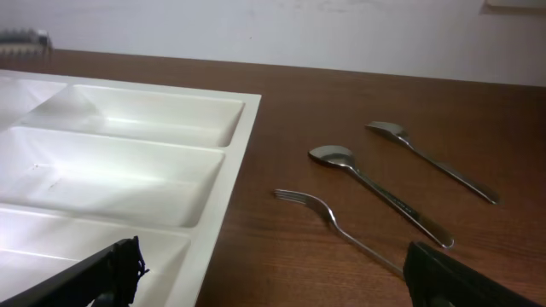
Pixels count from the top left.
### What's the distance between the spot at (525, 234) and the spot at (183, 209) in millimeters?
356

### Quick one: depth of the spot at (509, 101) in millimeters?
511

### Is the spot at (183, 209) farther from the camera than the spot at (411, 145), or is it the other way around?
spot at (411, 145)

### Between the spot at (105, 55) and the spot at (428, 157), how far is it in millimeters?
653

